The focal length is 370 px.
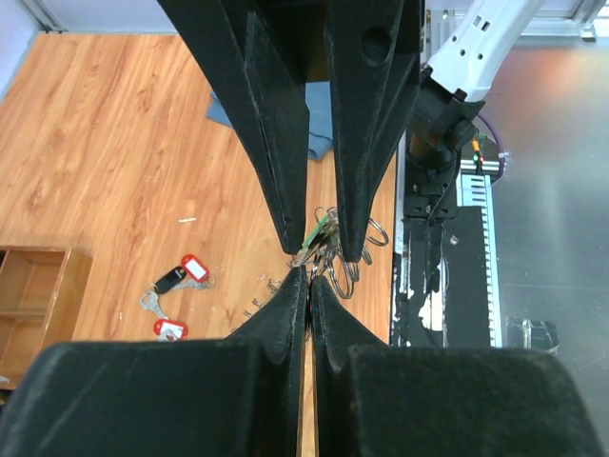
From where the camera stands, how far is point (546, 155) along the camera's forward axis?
0.530m

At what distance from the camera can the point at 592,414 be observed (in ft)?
1.310

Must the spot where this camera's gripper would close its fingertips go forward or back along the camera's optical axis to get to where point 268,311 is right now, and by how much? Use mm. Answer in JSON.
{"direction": "back", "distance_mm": 52}

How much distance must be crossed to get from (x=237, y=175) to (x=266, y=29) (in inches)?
18.03

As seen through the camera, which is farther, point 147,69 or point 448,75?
point 147,69

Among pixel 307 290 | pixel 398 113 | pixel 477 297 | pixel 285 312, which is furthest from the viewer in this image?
pixel 477 297

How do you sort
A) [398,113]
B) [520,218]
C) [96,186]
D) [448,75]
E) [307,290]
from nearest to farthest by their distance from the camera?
[307,290] → [398,113] → [448,75] → [520,218] → [96,186]

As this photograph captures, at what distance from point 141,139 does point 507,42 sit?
1.744 ft

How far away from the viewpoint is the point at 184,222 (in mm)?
539

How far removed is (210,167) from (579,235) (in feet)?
1.717

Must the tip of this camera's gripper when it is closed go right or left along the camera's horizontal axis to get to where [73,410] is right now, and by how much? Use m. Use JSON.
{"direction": "left", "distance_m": 0.019}

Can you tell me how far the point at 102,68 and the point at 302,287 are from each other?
2.460ft

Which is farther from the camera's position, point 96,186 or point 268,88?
point 96,186

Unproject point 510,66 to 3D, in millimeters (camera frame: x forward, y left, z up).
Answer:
(599, -326, 270)

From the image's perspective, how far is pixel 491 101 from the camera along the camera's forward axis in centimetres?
57.5

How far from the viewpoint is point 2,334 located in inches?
18.93

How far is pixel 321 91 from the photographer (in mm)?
585

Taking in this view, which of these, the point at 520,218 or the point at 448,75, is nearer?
the point at 448,75

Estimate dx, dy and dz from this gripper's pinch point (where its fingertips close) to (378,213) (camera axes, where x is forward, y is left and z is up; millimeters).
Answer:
(370, -95, 44)

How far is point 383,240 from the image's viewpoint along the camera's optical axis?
502 mm

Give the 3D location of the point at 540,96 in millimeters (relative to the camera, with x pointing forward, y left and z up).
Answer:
(570, -358, 210)

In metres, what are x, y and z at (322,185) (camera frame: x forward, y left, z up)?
(0.543, -0.017, 0.068)

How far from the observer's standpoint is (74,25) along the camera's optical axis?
30.48 inches

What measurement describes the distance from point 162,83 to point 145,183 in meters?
0.203

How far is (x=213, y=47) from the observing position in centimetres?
10.5

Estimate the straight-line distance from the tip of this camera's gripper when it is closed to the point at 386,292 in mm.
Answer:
344

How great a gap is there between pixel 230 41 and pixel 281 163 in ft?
0.135
